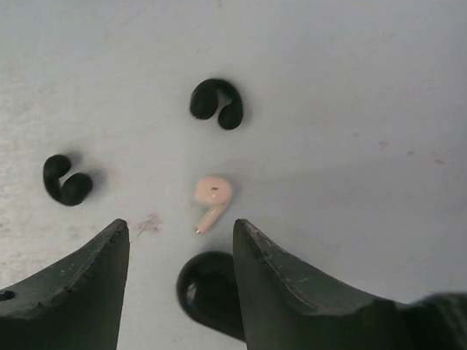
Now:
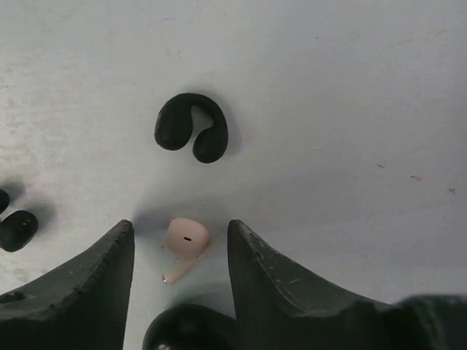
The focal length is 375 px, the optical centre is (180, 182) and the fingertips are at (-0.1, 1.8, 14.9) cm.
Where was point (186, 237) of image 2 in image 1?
[214, 188]
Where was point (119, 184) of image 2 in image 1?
[159, 151]
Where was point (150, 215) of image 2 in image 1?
[183, 174]
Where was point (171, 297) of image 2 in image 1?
[202, 243]
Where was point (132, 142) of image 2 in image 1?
[171, 117]
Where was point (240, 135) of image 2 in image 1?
[253, 109]
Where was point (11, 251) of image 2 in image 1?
[71, 206]
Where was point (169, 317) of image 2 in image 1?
[199, 262]
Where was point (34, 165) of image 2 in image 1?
[91, 137]
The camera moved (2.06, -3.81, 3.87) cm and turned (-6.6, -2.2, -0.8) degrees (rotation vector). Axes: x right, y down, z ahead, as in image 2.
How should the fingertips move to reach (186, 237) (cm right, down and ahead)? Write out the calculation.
Same point in image 1: (214, 188)
Lens distortion: small
Corrected for the turn = (214, 188) rotated by (6.6, 2.2, 0.8) degrees = (229, 145)
Shift in y = 145 − 237 = -92 px
Pixels from centre = 145 − 182 = -37 px
Depth = (focal length × move down − pixels from centre × move ahead) ÷ shift = (375 × (-3.81) − (-37) × 3.87) ÷ (-92) = (-1428.75 − (-143.19)) ÷ (-92) = -1285.56 ÷ (-92) = 14.0 cm
Right of the camera = (x − centre x) × depth ÷ focal length = (186 − 180) × 14.0 ÷ 375 = 0.2 cm
Down from the camera = (y − centre y) × depth ÷ focal length = (237 − 182) × 14.0 ÷ 375 = 2.1 cm
From the fingertips = (right, down, depth) − fingertips = (0.2, 2.1, 14.0) − (-0.1, 1.8, 14.9) = (0.3, 0.3, -0.9) cm
If I closed now, would that point be between the fingertips? yes
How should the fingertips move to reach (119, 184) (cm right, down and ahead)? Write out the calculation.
Same point in image 1: (159, 151)
Lens distortion: small
Corrected for the turn = (159, 151) rotated by (6.6, 2.2, 0.8) degrees = (174, 107)
Shift in y = 107 − 184 = -77 px
Pixels from centre = 107 − 182 = -75 px
Depth = (focal length × move down − pixels from centre × move ahead) ÷ shift = (375 × (-3.81) − (-75) × 3.87) ÷ (-77) = (-1428.75 − (-290.25)) ÷ (-77) = -1138.5 ÷ (-77) = 14.8 cm
Right of the camera = (x − centre x) × depth ÷ focal length = (119 − 180) × 14.8 ÷ 375 = -2.4 cm
Down from the camera = (y − centre y) × depth ÷ focal length = (184 − 182) × 14.8 ÷ 375 = 0.1 cm
From the fingertips = (right, down, depth) − fingertips = (-2.4, 0.1, 14.8) − (-0.1, 1.8, 14.9) = (-2.3, -1.7, -0.1) cm
If I closed now, would that point be between the fingertips? maybe
